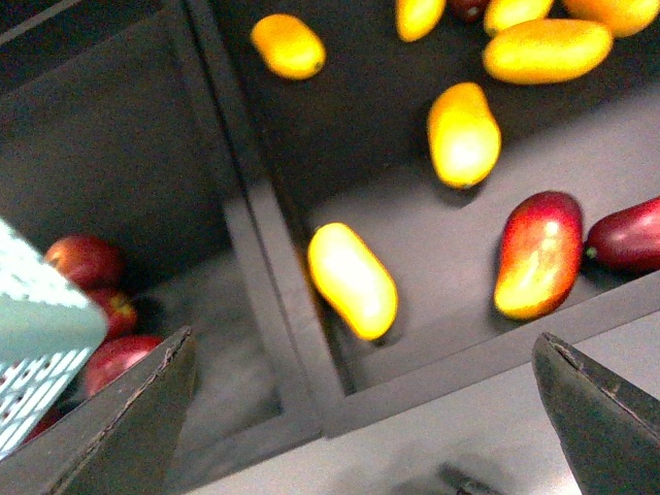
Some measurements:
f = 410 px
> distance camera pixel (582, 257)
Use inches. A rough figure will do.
Looking through the camera, pixel (582, 257) is about 14 inches away.
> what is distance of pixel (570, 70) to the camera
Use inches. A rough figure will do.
The depth of pixel (570, 70) is 16 inches.
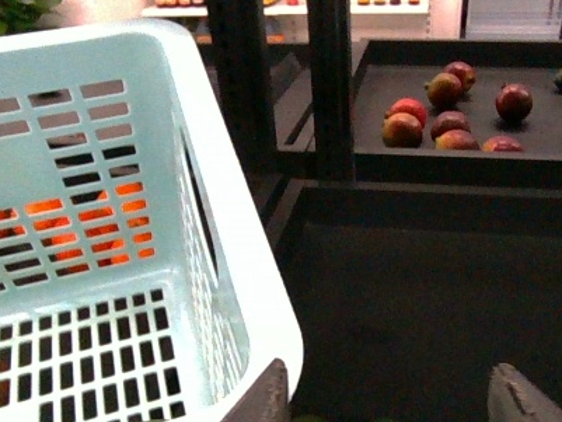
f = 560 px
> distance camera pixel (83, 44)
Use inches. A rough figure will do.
Looking through the camera, pixel (83, 44) is about 13 inches away.
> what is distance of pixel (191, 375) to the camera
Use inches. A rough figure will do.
The depth of pixel (191, 375) is 15 inches.
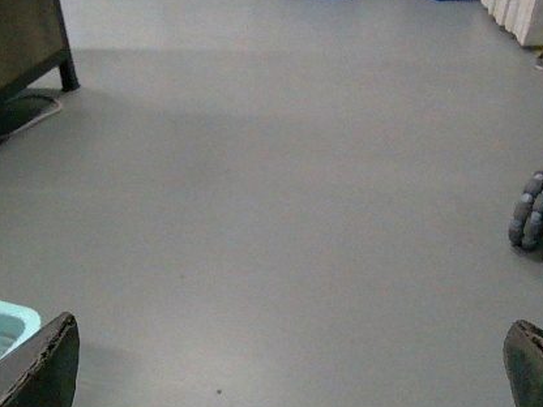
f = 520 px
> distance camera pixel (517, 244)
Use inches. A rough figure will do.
Looking through the camera, pixel (517, 244) is about 40 inches away.
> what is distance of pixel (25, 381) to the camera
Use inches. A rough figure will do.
The depth of pixel (25, 381) is 3 inches.
